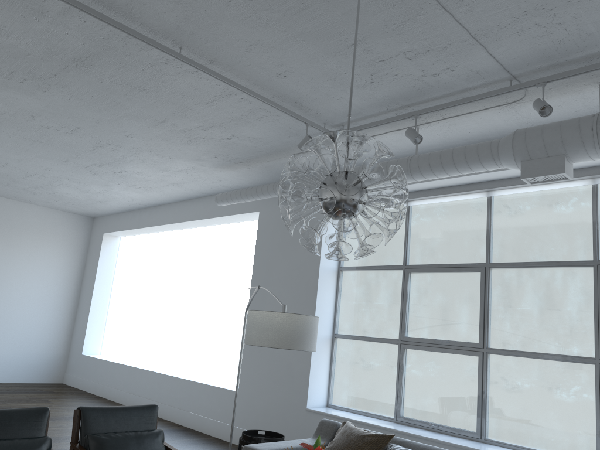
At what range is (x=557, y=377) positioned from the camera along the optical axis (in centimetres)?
1787

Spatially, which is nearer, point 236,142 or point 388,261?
point 236,142

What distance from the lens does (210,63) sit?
3813 mm

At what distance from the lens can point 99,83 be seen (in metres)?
4.33

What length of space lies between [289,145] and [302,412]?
9.31 ft

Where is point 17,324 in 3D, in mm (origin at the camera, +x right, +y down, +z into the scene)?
(-5095, 1800, 9365)

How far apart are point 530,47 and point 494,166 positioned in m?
0.97

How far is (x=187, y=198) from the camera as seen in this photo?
8.06 meters

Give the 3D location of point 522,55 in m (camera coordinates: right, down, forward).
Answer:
(1.42, -1.08, 3.31)

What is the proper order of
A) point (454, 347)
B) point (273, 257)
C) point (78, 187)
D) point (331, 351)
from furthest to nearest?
1. point (78, 187)
2. point (273, 257)
3. point (331, 351)
4. point (454, 347)

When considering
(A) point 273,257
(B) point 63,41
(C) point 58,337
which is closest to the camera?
(B) point 63,41

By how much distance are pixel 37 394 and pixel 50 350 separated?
1.55m

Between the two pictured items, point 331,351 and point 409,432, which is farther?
point 331,351

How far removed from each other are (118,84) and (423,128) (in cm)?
262

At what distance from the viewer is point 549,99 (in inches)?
151

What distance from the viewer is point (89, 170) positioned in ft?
23.0

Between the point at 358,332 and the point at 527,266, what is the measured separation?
1112 cm

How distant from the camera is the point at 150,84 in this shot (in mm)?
4243

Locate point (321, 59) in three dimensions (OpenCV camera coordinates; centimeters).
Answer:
(15, -115, 360)

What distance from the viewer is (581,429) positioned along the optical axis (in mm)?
17511

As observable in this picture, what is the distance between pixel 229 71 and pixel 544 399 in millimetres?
18002

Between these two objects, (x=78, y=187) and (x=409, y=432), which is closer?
(x=409, y=432)

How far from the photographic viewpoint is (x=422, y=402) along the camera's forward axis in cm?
1585
